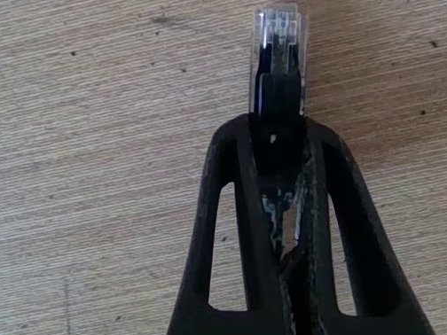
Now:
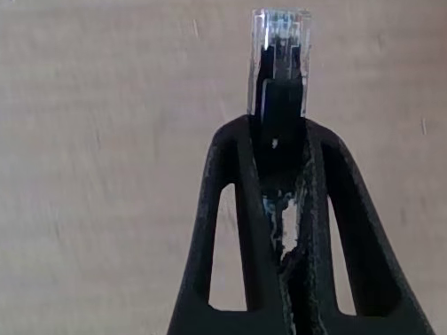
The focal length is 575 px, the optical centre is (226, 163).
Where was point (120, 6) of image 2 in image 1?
out of view
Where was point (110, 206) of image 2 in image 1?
out of view
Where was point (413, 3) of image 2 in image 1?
out of view
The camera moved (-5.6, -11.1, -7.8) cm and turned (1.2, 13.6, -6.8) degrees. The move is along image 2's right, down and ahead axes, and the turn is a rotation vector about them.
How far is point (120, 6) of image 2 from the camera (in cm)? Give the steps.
Same point in image 1: out of view, so can't triangulate
Depth ≈ 15.1 cm
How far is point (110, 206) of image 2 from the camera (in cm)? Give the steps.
Same point in image 1: out of view, so can't triangulate
Depth ≈ 16.2 cm
